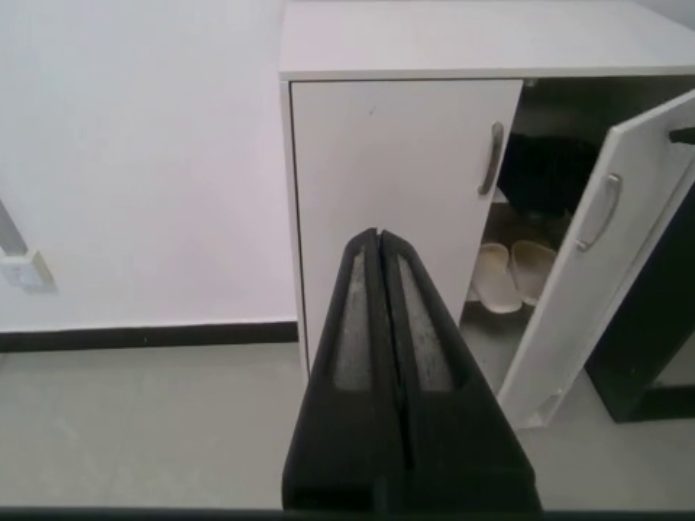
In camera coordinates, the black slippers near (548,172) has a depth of 0.670m.
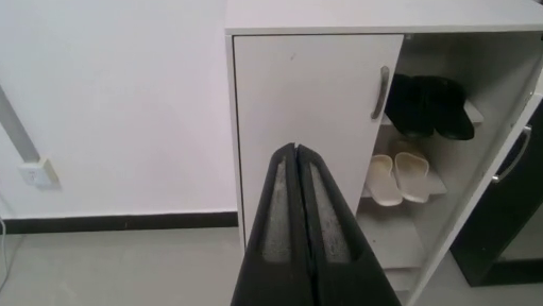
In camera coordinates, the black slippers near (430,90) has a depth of 0.693m.
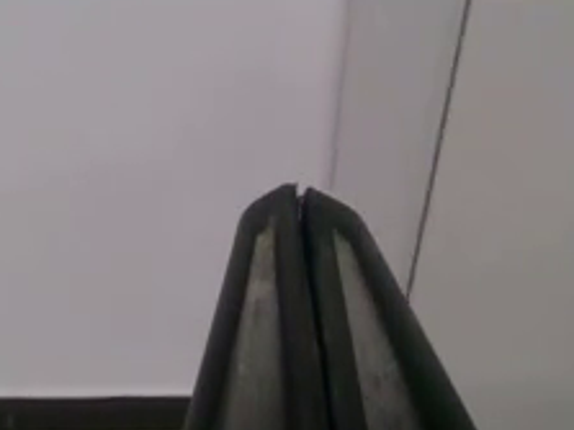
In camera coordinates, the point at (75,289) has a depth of 0.871m.
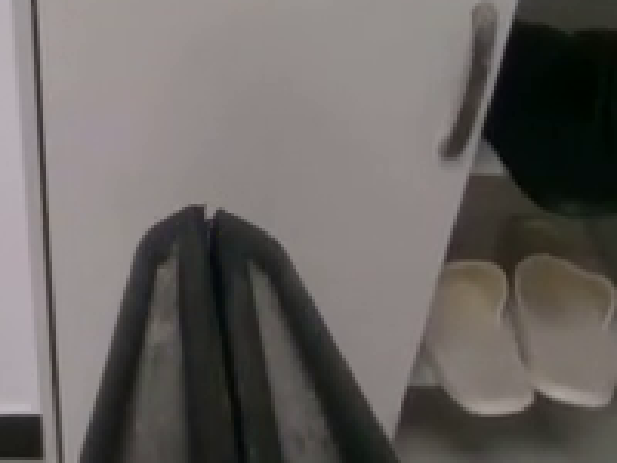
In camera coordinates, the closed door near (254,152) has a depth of 0.531m.
